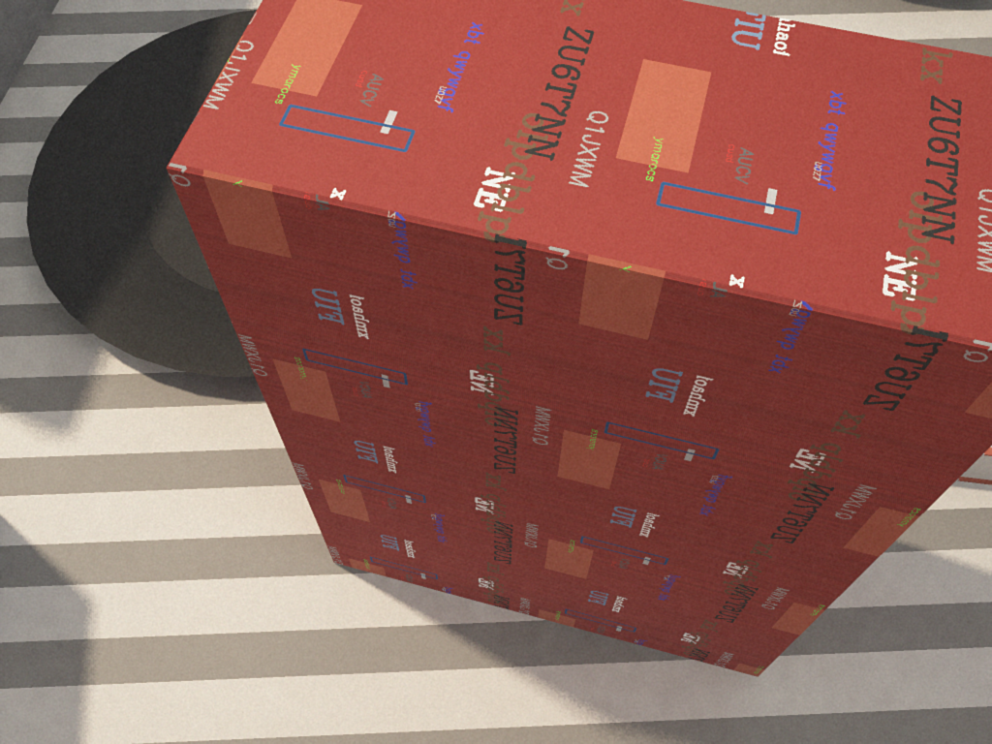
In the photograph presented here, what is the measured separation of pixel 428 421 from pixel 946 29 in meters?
0.39

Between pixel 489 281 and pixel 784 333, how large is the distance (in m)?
0.05

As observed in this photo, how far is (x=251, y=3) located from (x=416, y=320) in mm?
364

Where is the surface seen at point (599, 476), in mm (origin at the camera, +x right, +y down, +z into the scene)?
(24, 24, 229)

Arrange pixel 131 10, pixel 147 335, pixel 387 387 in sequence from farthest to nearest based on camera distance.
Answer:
pixel 131 10
pixel 147 335
pixel 387 387

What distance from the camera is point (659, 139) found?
173mm

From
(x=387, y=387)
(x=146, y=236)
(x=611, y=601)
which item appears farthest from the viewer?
(x=146, y=236)

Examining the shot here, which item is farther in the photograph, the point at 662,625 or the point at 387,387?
the point at 662,625

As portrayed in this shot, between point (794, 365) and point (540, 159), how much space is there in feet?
0.18

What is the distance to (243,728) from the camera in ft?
1.06

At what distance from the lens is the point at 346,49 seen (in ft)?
0.60

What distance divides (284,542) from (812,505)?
204 mm

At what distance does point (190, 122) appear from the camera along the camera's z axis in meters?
0.45

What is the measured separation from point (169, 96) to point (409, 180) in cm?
32.4

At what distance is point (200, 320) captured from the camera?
0.39 metres

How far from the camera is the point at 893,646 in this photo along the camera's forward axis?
0.34 m

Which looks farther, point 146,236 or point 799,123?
point 146,236

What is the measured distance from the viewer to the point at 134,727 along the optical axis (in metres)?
0.32

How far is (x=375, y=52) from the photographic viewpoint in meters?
0.18

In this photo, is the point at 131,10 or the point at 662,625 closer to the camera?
the point at 662,625

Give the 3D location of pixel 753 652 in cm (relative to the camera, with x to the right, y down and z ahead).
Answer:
(8.0, 8.8, 30.9)

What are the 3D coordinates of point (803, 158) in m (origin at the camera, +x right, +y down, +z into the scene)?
(0.053, -0.037, 0.171)

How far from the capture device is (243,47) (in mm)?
184
